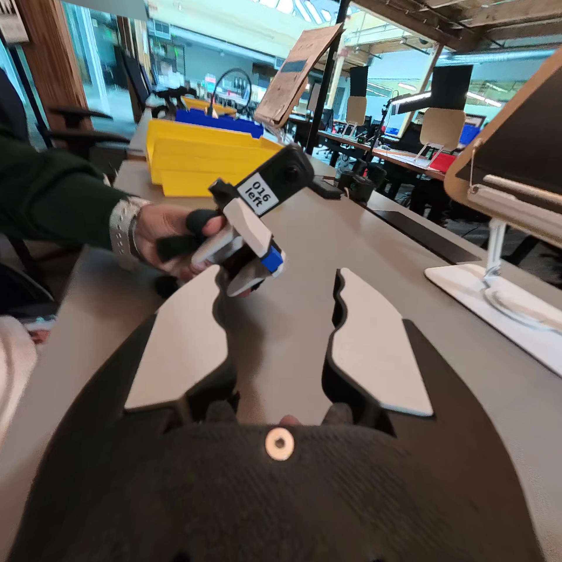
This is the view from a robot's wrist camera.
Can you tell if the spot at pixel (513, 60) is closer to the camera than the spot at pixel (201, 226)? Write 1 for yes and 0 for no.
0
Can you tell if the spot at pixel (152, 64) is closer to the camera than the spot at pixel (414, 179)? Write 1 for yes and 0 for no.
0
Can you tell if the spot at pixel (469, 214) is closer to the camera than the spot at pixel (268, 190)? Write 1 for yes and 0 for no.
0
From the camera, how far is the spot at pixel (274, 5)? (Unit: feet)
16.0 feet or so.
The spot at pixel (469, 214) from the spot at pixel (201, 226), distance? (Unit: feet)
The distance is about 6.7 feet.
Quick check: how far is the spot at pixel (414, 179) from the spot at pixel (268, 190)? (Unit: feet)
6.9 feet or so.
